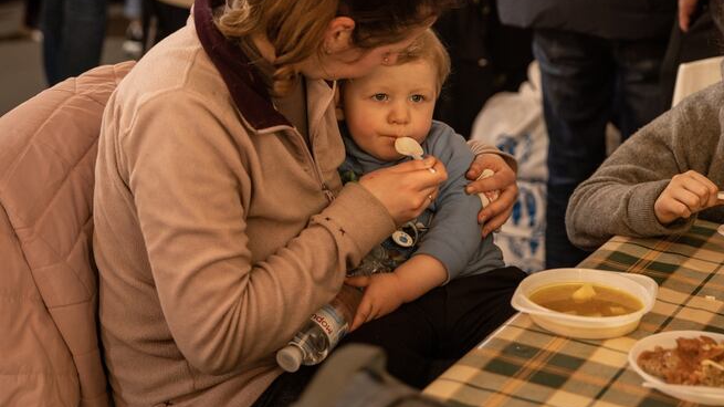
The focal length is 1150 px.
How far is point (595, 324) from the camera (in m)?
1.51
